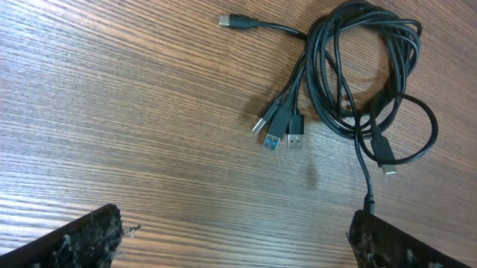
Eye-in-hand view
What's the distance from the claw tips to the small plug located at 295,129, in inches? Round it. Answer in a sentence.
It's 5 inches.

